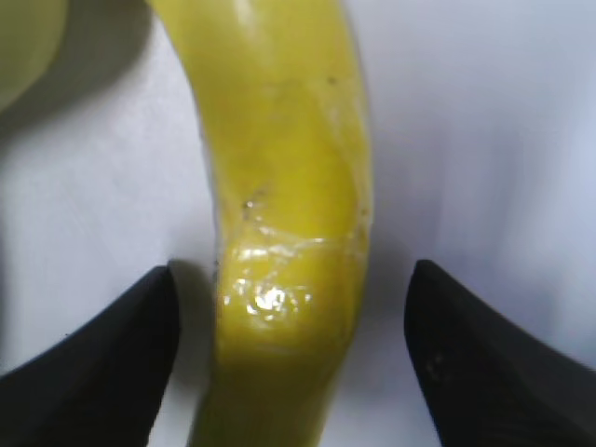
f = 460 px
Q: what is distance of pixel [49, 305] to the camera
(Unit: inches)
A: 5 in
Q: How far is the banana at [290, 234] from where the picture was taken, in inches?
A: 3 in
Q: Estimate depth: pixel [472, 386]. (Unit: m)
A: 0.08 m
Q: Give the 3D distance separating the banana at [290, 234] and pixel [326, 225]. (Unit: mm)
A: 7 mm
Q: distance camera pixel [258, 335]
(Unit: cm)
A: 9 cm
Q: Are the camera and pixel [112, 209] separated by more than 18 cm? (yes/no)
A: no
